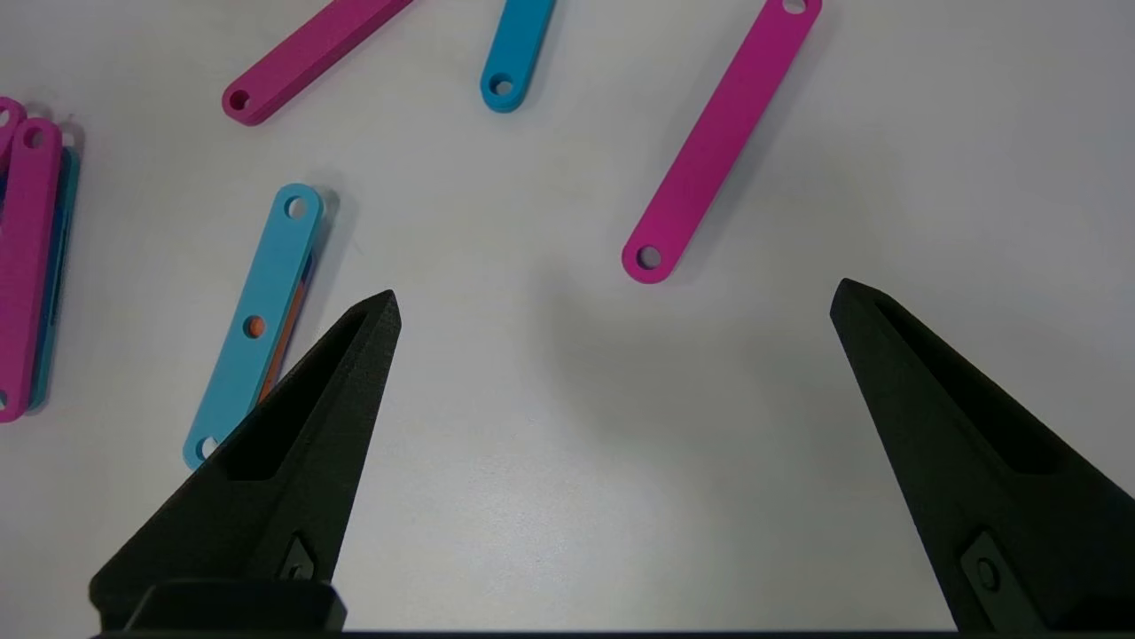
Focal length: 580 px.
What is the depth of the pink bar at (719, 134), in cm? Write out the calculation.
True span ≈ 2.0 cm
Edges: (697, 122), (743, 148)
Span in pixels = sqrt((743 - 697)^2 + (148 - 122)^2) = 53 px
Distance from the camera = focal length * true span / span in pixels = 580 * 2.0 / 53 = 21.9 cm
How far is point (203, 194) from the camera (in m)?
0.247
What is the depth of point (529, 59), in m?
0.230
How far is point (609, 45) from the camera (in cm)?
23.5
